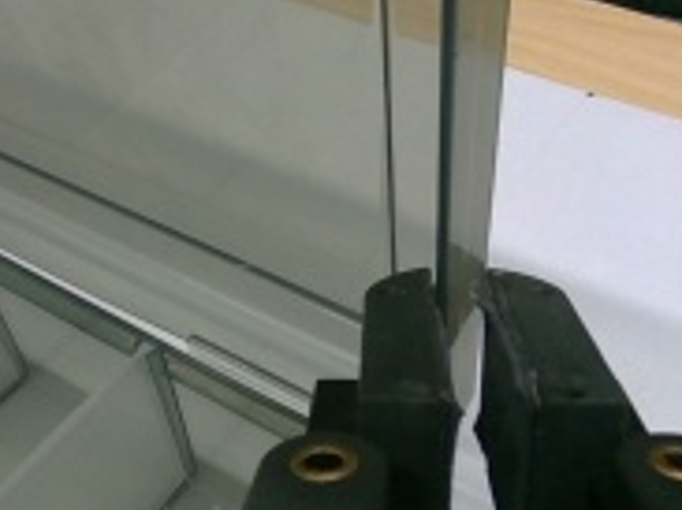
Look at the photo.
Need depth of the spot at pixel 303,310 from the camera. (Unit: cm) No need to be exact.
12cm

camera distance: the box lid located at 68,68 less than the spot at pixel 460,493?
yes

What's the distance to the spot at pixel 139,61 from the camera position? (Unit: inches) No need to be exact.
4in

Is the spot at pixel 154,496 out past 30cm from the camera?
no

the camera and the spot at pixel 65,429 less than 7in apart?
yes

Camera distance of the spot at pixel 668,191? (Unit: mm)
221mm

